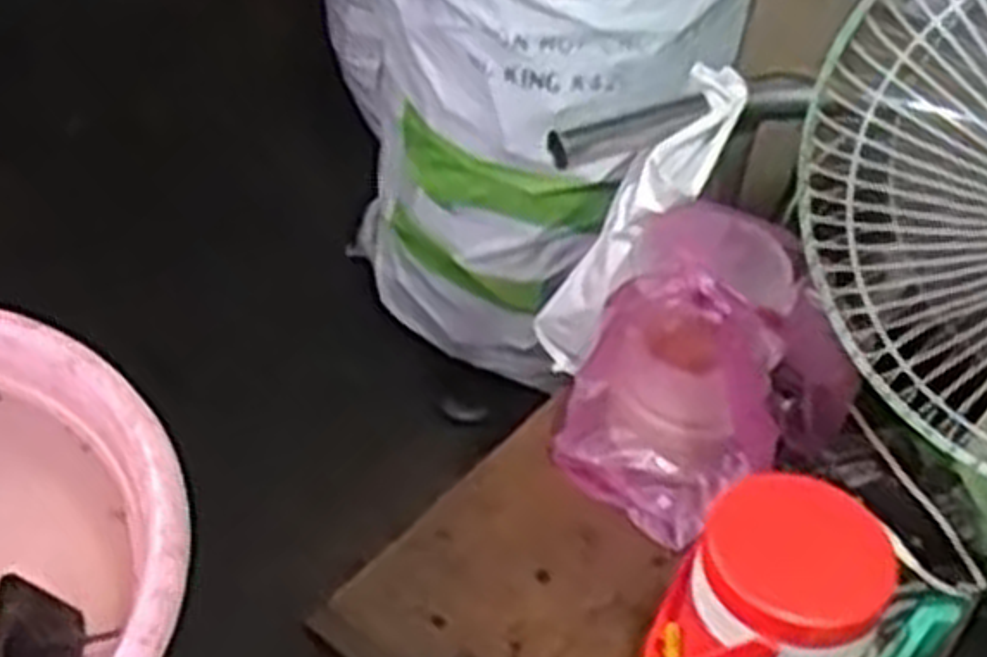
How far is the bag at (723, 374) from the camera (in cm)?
96.5
